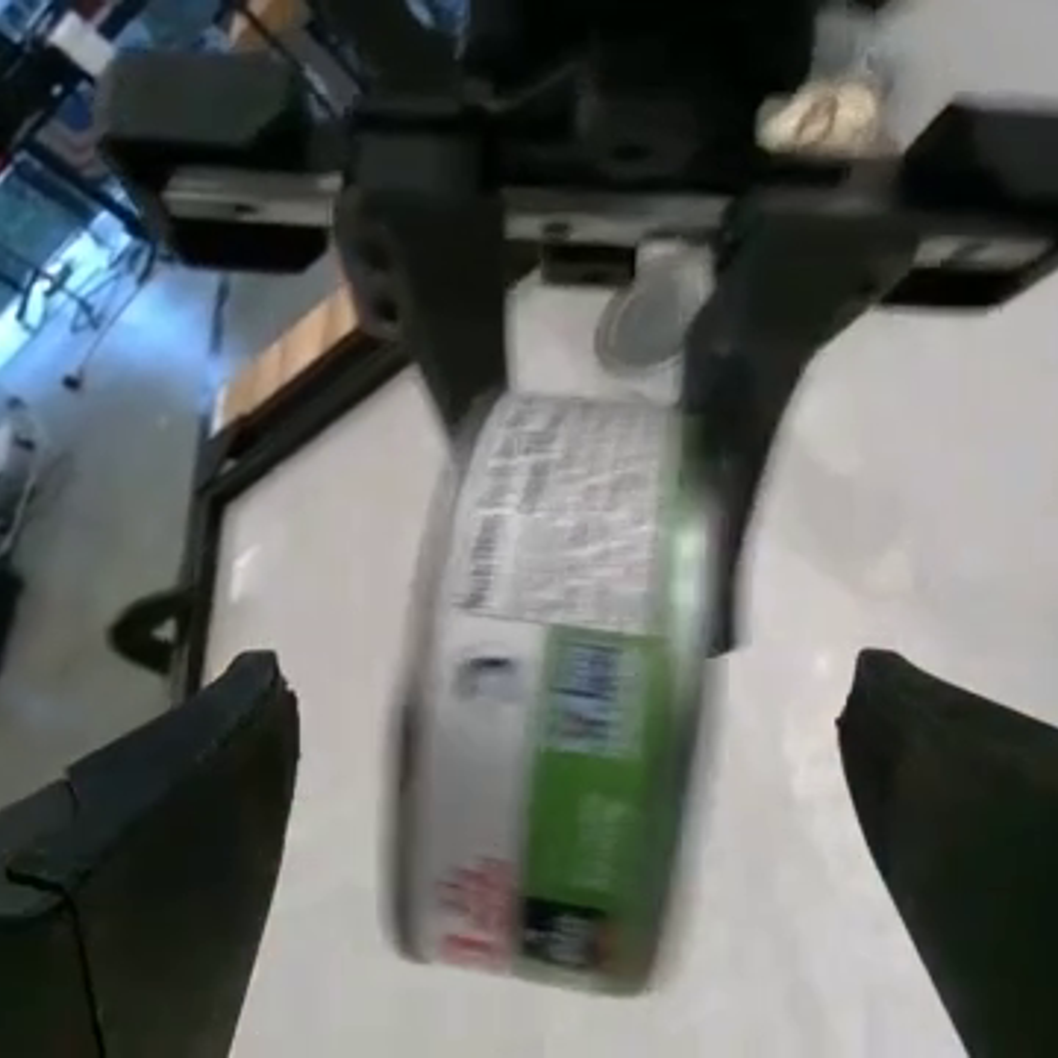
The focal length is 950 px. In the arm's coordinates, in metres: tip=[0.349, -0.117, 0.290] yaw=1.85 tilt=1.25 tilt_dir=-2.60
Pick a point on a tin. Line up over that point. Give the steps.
Tin: pixel (556, 706)
Spot straight below the gripper: (567, 703)
Error right in the image ≈ 0.001 m
Error up in the image ≈ -0.003 m
Image right, in the arm's axes = (cos(yaw), sin(yaw)) = (cos(1.85), sin(1.85)) = (-0.276, 0.961)
Image up, in the arm's axes = (-sin(yaw), cos(yaw)) = (-0.961, -0.276)
Move = error right × image right + error up × image up = 0.001 × (-0.276, 0.961) + (-0.003) × (-0.961, -0.276) = (0.003, 0.002) m
New position = tip + move = (0.349, -0.117) + (0.003, 0.002) = (0.352, -0.115) m
Length of the move = √(0.003² + 0.002²) = 0.004 m
Lined up before the move (within 0.02 m)? 0.004 < 0.02, so yes
